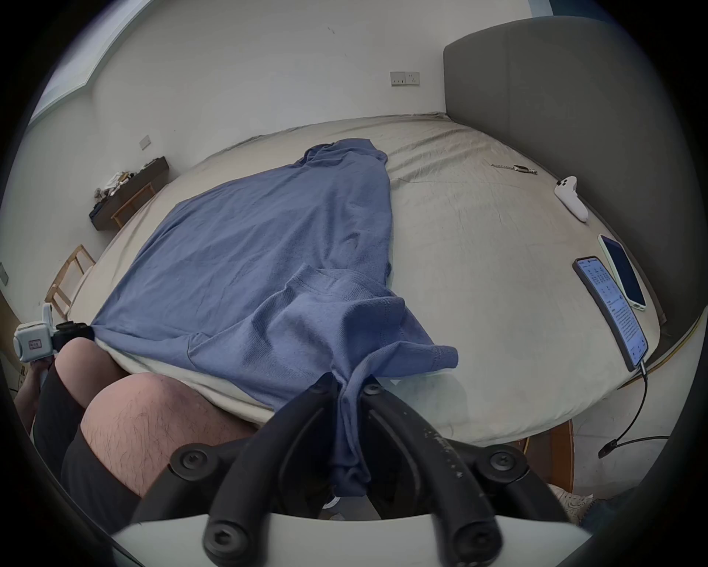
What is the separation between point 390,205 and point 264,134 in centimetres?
143.2

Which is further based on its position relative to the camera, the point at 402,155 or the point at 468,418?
the point at 402,155

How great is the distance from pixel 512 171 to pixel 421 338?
47.3 cm

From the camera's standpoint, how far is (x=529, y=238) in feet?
0.677

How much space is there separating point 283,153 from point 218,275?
1.957 ft

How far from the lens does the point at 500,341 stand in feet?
0.460

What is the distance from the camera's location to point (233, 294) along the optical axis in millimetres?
200

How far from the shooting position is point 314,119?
1.065m

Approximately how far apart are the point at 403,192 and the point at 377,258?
15.3cm

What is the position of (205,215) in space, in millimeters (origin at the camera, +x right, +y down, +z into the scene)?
(-329, -152, 370)

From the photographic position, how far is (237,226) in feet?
0.972

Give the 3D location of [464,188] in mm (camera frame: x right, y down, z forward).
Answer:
(182, -157, 292)

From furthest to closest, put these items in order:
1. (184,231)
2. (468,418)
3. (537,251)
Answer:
(184,231) → (537,251) → (468,418)

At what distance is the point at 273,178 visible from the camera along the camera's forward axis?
0.423 metres

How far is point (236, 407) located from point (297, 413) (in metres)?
0.111

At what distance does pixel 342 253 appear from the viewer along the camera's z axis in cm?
21.7

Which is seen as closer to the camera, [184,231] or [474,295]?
[474,295]

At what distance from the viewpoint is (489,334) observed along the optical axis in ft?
0.479

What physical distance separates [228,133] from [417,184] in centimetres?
158.2

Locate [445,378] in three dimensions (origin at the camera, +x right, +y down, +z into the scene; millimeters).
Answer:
(66, 69, 134)

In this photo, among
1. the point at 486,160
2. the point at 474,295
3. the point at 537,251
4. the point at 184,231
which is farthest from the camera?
the point at 486,160

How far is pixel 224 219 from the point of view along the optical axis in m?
0.329

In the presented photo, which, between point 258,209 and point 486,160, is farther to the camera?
point 486,160
